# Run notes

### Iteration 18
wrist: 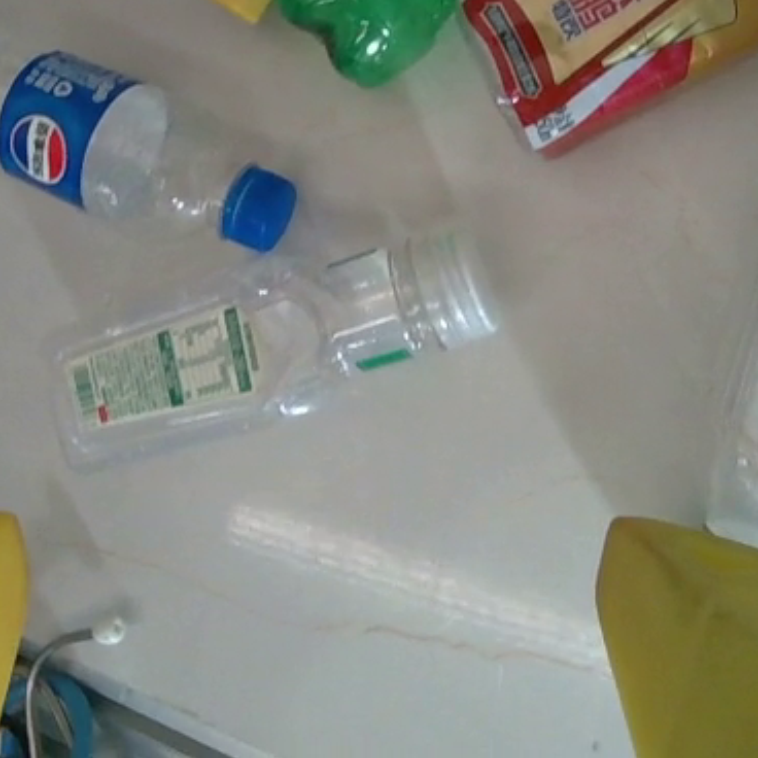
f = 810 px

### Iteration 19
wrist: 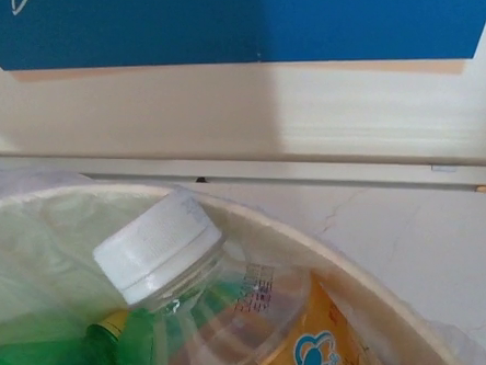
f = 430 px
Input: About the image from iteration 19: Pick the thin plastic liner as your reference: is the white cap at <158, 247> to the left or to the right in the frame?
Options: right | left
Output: right
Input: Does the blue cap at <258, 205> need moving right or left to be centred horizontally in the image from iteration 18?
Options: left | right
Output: right
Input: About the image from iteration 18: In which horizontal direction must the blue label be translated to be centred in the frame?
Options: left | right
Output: right
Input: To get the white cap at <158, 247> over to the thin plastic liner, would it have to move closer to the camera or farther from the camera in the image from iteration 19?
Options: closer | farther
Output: farther
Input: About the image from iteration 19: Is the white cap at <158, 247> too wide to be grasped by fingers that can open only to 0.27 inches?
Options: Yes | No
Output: Yes
